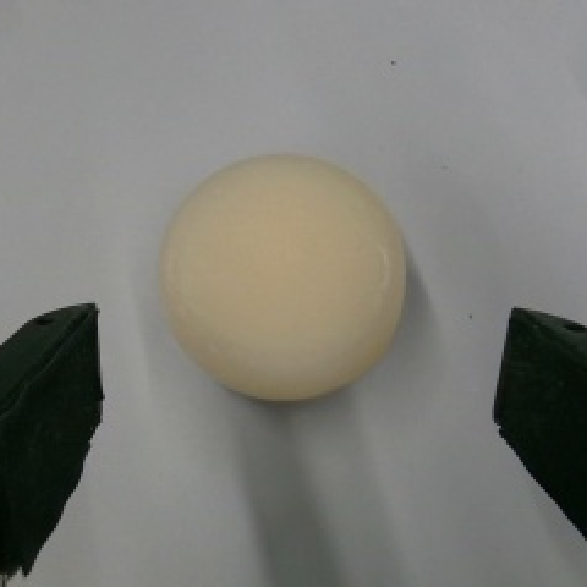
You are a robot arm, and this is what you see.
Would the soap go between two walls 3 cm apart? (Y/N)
N
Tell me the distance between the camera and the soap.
approx. 12.8 cm
